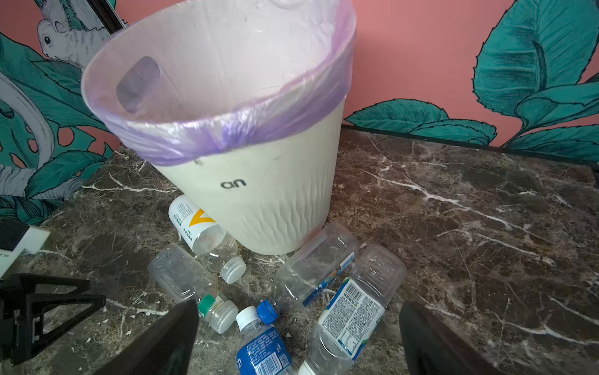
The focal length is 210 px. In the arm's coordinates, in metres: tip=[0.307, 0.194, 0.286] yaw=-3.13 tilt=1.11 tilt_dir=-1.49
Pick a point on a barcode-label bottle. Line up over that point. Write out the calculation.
Barcode-label bottle: at (353, 312)
Where the gripper would land: (316, 345)
Gap right in the picture ≈ 0.051 m
Gap up in the picture ≈ 0.032 m
Picture right, in the arm's axes = (cos(yaw), sin(yaw)) = (cos(-3.13), sin(-3.13)) = (-1.000, -0.012)
Picture up, in the arm's axes = (-sin(yaw), cos(yaw)) = (0.012, -1.000)
Move = gap right * picture right + gap up * picture up = 0.051 * (-1.000, -0.012) + 0.032 * (0.012, -1.000) = (-0.051, -0.033) m
Goal = tip + move = (0.307, 0.194) + (-0.051, -0.033) = (0.256, 0.161) m
Distance to move = sqrt((-0.051)^2 + (-0.033)^2) = 0.061 m
Lined up to begin with (within 0.02 m)? 0.061 >= 0.02, so no
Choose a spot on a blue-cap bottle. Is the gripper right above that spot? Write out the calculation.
Blue-cap bottle: at (314, 262)
Where the gripper would land: (316, 345)
Gap right in the picture ≈ 0.003 m
Gap up in the picture ≈ 0.097 m
Picture right, in the arm's axes = (cos(yaw), sin(yaw)) = (cos(-3.13), sin(-3.13)) = (-1.000, -0.012)
Picture up, in the arm's axes = (-sin(yaw), cos(yaw)) = (0.012, -1.000)
Move = gap right * picture right + gap up * picture up = 0.003 * (-1.000, -0.012) + 0.097 * (0.012, -1.000) = (-0.002, -0.097) m
Goal = tip + move = (0.307, 0.194) + (-0.002, -0.097) = (0.305, 0.097) m
Distance to move = sqrt((-0.002)^2 + (-0.097)^2) = 0.097 m
Lined up (within 0.02 m)? 0.097 >= 0.02, so no
